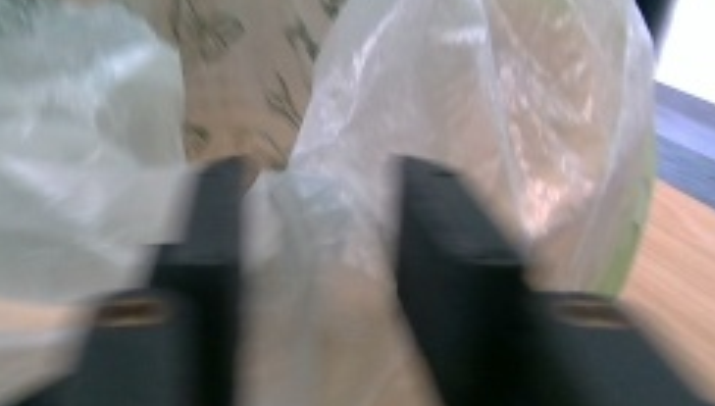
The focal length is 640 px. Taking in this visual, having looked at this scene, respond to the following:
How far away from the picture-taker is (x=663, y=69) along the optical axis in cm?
196.5

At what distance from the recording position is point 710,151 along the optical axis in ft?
6.072

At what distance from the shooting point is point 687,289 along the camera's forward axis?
0.504 m

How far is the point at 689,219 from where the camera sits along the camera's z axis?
572 mm

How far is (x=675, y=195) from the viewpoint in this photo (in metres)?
0.597
